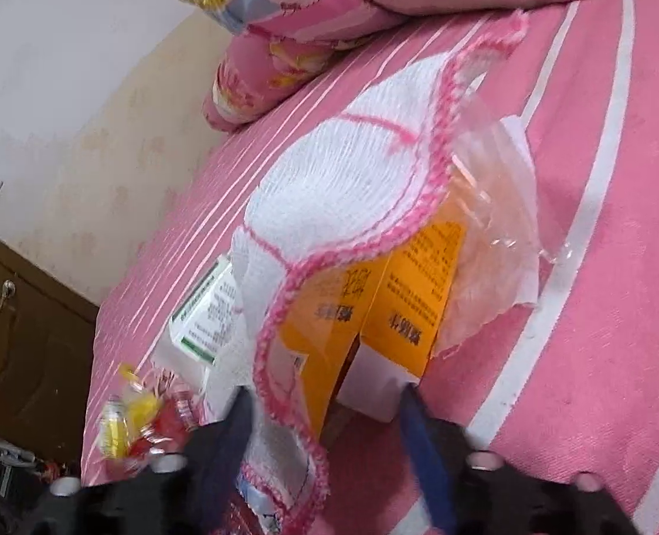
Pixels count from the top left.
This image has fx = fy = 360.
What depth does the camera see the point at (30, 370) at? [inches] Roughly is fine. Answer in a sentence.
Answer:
As far as I can tell, the point at (30, 370) is 47 inches from the camera.
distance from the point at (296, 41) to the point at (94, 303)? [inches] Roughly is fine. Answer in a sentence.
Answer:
A string stretched from the point at (296, 41) to the point at (94, 303) would measure 55 inches.
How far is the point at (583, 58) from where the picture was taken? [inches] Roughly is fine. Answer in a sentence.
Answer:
The point at (583, 58) lies at roughly 7 inches from the camera.
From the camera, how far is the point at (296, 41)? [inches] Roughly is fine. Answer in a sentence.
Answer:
The photo places the point at (296, 41) at a depth of 22 inches.
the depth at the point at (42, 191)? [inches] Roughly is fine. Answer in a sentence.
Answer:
The camera is separated from the point at (42, 191) by 47 inches.
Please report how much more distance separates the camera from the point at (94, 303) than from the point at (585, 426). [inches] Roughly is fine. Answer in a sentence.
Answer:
The offset in depth of the point at (94, 303) relative to the point at (585, 426) is 51 inches.
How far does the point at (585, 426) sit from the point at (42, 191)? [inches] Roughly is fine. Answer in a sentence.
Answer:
The point at (42, 191) and the point at (585, 426) are 70 inches apart.
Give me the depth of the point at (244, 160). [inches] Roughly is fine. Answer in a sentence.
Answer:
From the lens, the point at (244, 160) is about 26 inches away.
